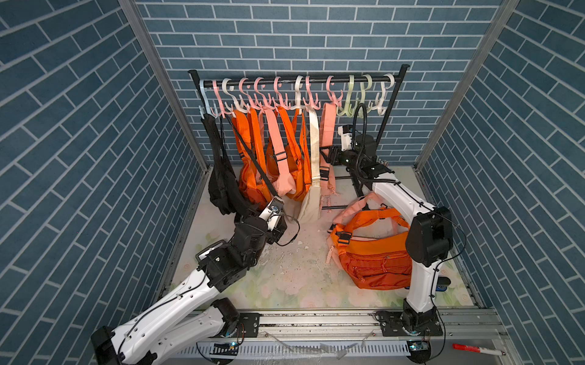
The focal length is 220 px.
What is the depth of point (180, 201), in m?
1.030
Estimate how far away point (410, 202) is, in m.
0.571
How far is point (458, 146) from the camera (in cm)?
97.3
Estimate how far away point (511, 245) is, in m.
0.722
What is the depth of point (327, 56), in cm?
83.7
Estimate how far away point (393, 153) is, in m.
1.220
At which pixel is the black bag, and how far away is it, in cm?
(225, 194), 83.8 cm
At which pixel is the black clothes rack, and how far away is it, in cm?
(202, 83), 64.4 cm
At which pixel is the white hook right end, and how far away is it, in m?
(379, 106), 0.769 m
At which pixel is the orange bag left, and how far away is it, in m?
(253, 183), 0.882 m
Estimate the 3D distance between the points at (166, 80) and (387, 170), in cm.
89.7
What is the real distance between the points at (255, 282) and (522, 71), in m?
1.120
